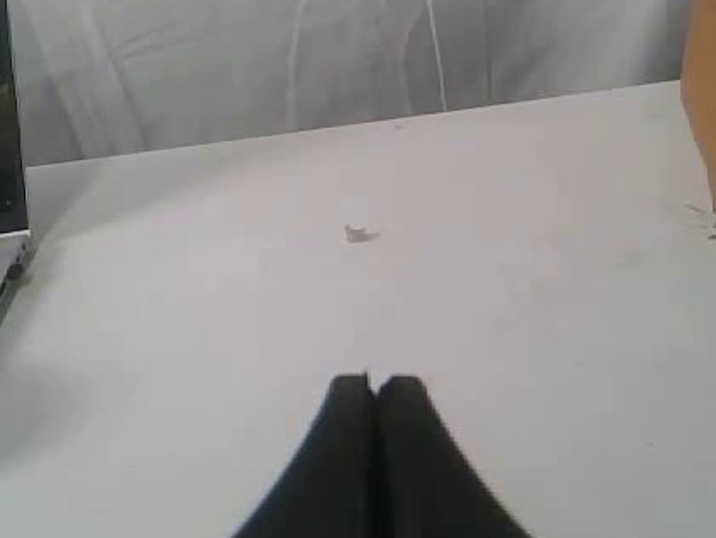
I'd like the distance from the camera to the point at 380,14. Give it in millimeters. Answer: 785 mm
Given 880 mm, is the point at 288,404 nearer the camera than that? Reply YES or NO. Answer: YES
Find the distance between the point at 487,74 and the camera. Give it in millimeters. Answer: 817 mm
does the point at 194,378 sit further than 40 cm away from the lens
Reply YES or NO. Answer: YES
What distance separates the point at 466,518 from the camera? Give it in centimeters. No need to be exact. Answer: 8 cm
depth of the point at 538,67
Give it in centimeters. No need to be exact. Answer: 81 cm
